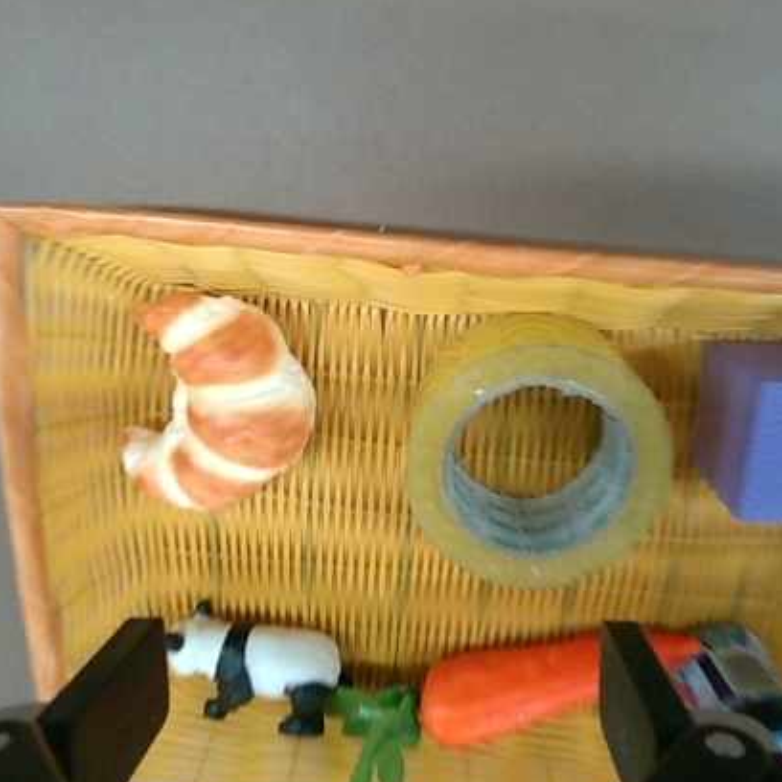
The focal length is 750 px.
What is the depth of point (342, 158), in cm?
32.8
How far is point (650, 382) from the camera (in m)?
0.349
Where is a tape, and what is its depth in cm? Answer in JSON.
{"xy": [549, 539], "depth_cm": 33.2}
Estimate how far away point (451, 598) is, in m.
0.384
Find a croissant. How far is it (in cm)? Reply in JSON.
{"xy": [238, 428], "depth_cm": 30.3}
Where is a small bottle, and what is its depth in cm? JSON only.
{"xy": [733, 677], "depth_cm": 34.3}
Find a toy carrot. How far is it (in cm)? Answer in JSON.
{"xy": [482, 696], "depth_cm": 36.5}
